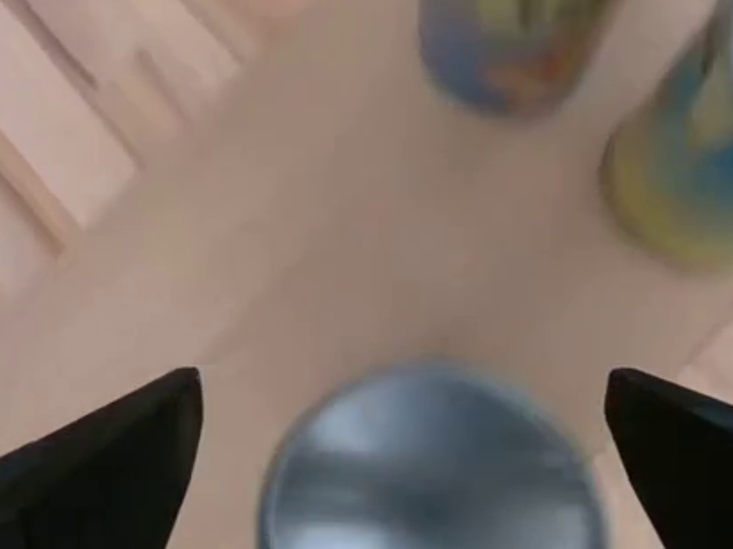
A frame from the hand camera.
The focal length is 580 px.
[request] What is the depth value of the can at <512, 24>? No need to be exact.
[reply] 156 mm
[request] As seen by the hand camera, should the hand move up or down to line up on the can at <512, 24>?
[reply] up
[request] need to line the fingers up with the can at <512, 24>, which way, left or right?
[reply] right
